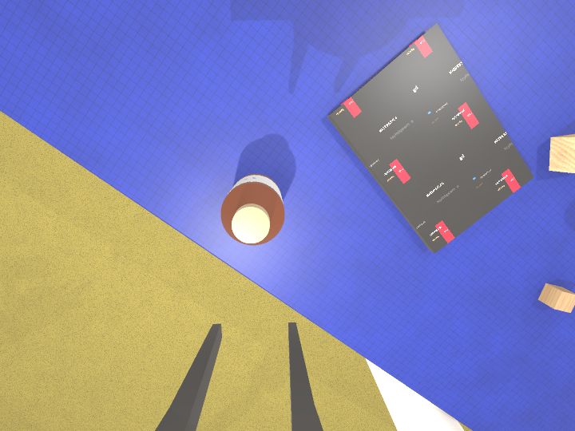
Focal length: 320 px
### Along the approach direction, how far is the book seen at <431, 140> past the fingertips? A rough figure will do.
It's 24 centimeters.

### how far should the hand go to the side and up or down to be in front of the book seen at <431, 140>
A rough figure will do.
18 centimeters right and 7 centimeters up should do it.

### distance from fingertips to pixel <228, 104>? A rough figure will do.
Distance is 27 centimeters.

